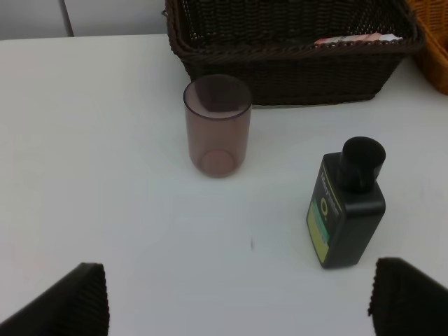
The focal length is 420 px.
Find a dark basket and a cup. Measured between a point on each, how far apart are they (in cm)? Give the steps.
Dark basket: pixel (294, 78), depth ~ 50.2 cm
Cup: pixel (218, 126), depth ~ 40.4 cm
Difference in the image plane ~ 11.0 cm
Depth difference = 50.2 - 40.4 = 9.8 cm
Straight-line distance = sqrt(difference in the image plane**2 + depth difference**2) = sqrt(11.0**2 + 9.8**2) = 14.7 cm
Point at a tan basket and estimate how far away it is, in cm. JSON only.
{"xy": [435, 42], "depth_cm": 55.4}
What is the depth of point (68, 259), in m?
0.404
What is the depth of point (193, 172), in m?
0.477
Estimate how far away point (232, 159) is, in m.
0.454
